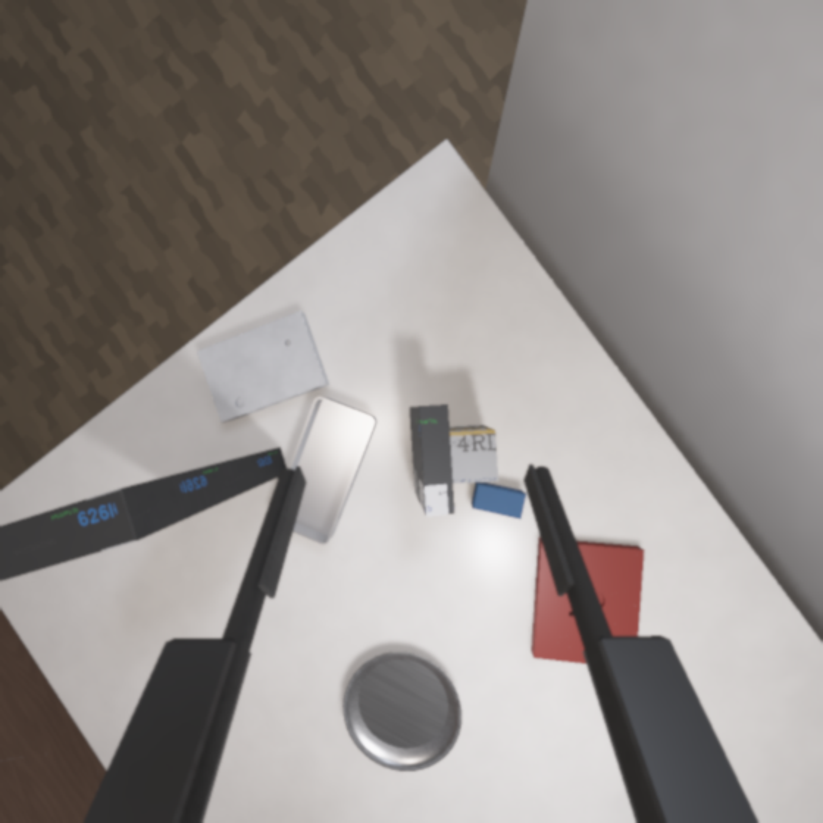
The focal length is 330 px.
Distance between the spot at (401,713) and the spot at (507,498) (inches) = 11 inches
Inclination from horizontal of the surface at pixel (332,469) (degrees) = 0°
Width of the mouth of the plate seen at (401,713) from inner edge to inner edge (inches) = 5 inches
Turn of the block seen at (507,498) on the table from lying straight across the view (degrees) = 12°
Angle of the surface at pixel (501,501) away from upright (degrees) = 90°
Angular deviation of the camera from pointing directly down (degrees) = 5°
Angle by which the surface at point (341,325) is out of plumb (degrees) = 90°
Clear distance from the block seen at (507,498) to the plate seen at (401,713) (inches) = 7 inches
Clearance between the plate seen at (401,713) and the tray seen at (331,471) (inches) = 5 inches
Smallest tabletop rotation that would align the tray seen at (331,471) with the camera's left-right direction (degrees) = 69°
